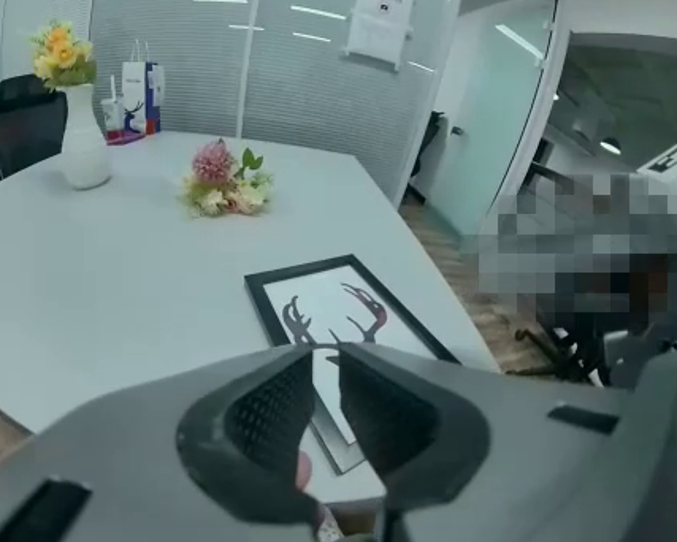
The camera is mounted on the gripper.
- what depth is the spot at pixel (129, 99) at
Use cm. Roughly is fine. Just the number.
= 53
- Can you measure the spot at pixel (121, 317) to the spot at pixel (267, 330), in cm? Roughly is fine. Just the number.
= 14
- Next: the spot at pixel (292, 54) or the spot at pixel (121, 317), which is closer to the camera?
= spot at pixel (121, 317)
